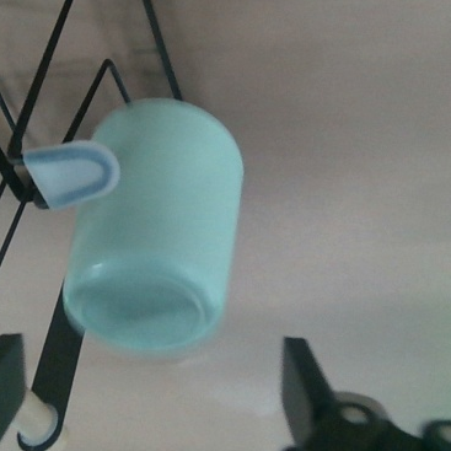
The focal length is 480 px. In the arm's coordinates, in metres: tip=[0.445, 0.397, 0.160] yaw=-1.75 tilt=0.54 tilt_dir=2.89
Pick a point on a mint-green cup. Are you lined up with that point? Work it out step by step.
Mint-green cup: at (154, 242)
Spot straight below the gripper: (161, 308)
Error right in the picture: about -0.003 m
Error up in the picture: about 0.026 m
Picture right, in the arm's axes = (cos(yaw), sin(yaw)) = (cos(-1.75), sin(-1.75)) = (-0.178, -0.984)
Picture up, in the arm's axes = (-sin(yaw), cos(yaw)) = (0.984, -0.178)
Move = error right * picture right + error up * picture up = -0.003 * (-0.178, -0.984) + 0.026 * (0.984, -0.178) = (0.026, -0.002) m
Target = tip + move = (0.445, 0.397) + (0.026, -0.002) = (0.471, 0.395) m
Distance to move = sqrt(0.026^2 + (-0.002)^2) = 0.026 m
Lined up (within 0.02 m)? 0.026 >= 0.02, so no
